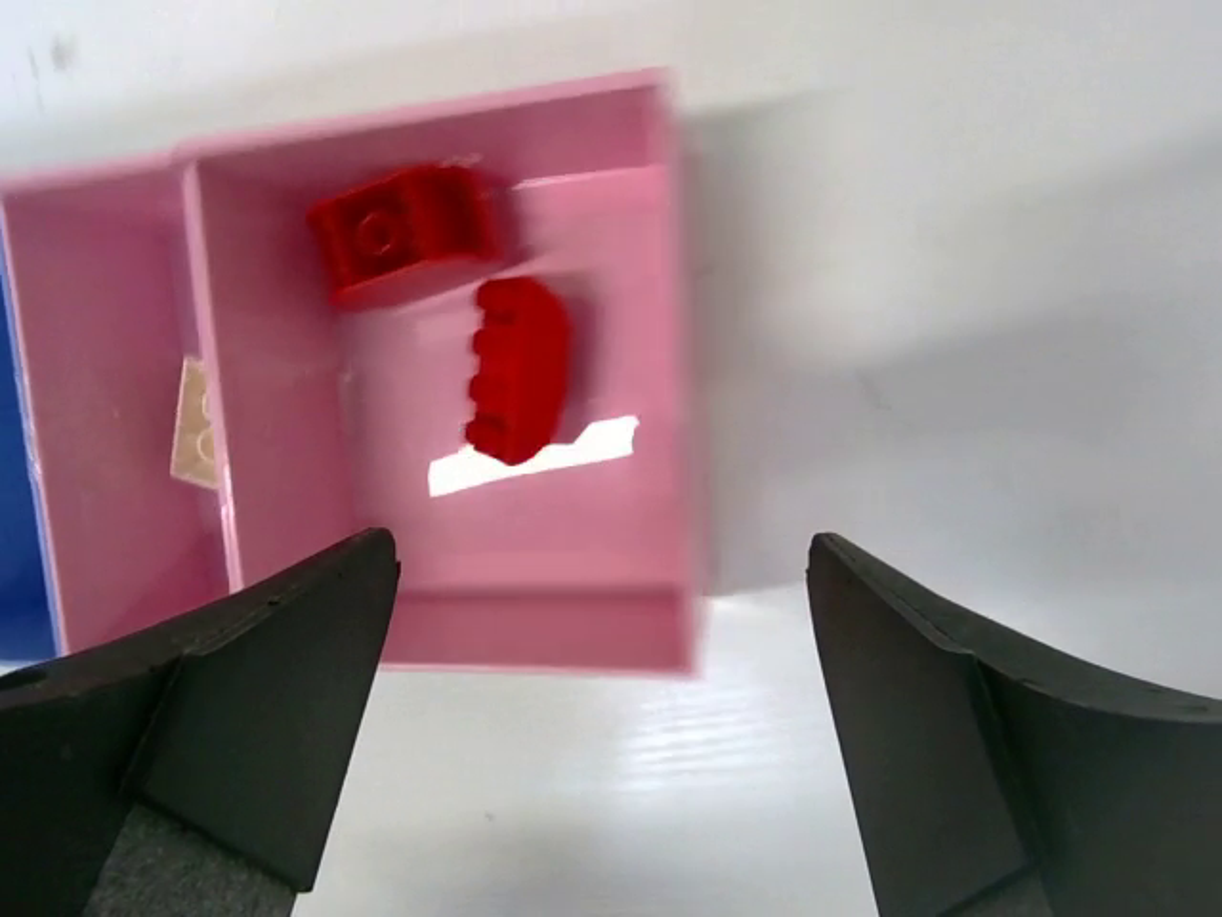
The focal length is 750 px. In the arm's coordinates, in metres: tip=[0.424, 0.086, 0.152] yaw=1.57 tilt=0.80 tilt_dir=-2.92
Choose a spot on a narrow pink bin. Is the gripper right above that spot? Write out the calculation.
Narrow pink bin: at (149, 262)
Going straight down, the gripper lands at: (696, 472)
Error right in the picture ≈ -0.216 m
Error up in the picture ≈ 0.082 m
Picture right, in the arm's axes = (cos(yaw), sin(yaw)) = (cos(1.57), sin(1.57)) = (0.001, 1.000)
Picture up, in the arm's axes = (-sin(yaw), cos(yaw)) = (-1.000, 0.001)
Move = error right × picture right + error up × picture up = -0.216 × (0.001, 1.000) + 0.082 × (-1.000, 0.001) = (-0.082, -0.216) m
Goal = tip + move = (0.424, 0.086) + (-0.082, -0.216) = (0.342, -0.130) m
Length of the move = √((-0.082)² + (-0.216)²) = 0.231 m
Lined up (within 0.02 m)? 0.231 ≥ 0.02, so no
